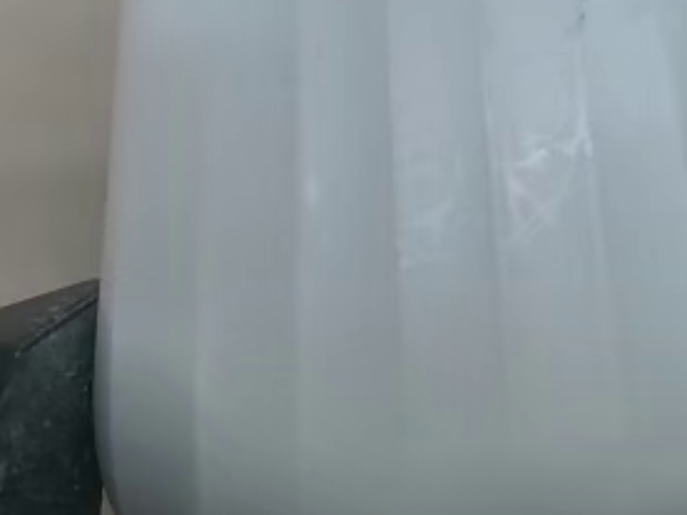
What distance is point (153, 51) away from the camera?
0.288 ft

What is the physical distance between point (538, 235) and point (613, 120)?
0.041ft

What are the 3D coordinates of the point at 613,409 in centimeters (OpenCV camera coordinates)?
(2.0, 1.1, 7.0)

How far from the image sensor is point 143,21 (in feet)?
0.295

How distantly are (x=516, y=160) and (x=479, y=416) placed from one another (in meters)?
0.021

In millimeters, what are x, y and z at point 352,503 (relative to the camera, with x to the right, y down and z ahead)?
(1, 17, 69)

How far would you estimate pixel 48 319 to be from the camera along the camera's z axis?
84 mm

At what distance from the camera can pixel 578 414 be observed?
7.0 cm

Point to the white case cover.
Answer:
(444, 215)

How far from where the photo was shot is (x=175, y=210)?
0.263 feet

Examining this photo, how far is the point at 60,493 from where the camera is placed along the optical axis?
7.9cm

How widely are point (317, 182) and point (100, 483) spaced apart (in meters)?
0.034

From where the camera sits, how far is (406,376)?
0.072m

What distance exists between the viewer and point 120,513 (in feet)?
0.253

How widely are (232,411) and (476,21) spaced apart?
39 mm
